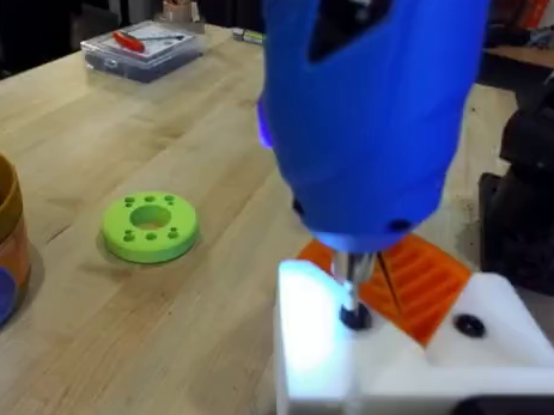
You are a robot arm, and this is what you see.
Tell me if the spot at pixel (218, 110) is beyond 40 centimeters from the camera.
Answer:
Yep.
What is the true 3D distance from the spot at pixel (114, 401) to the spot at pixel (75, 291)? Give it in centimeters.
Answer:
Approx. 11 centimeters.
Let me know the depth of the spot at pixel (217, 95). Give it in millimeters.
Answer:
Approx. 701 millimeters.
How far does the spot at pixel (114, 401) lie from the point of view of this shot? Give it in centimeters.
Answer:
Approx. 28 centimeters.
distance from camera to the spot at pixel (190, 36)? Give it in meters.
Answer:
Approx. 0.80 meters.
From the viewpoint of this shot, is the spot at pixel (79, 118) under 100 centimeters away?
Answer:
Yep.
